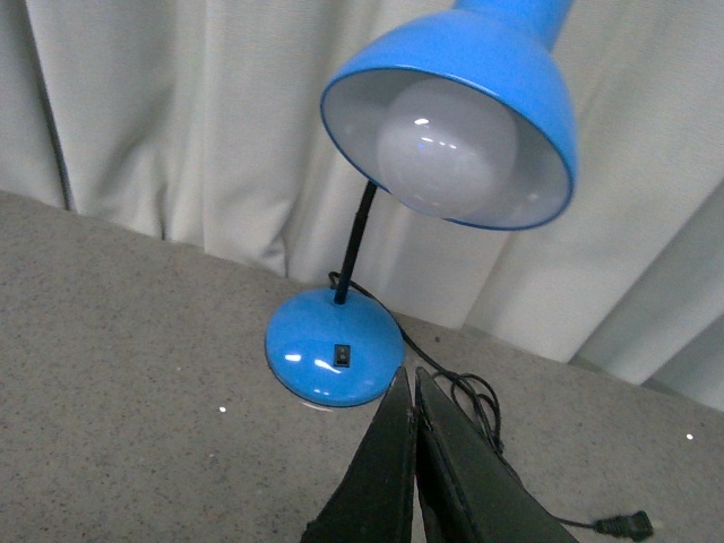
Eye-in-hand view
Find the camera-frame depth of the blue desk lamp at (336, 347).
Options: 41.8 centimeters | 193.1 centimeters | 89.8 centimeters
41.8 centimeters
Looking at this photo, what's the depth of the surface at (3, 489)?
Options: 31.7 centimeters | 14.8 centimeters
31.7 centimeters
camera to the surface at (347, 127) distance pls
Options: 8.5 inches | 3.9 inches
8.5 inches
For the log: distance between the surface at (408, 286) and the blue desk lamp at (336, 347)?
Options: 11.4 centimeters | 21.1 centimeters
11.4 centimeters
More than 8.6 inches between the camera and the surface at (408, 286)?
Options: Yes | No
Yes
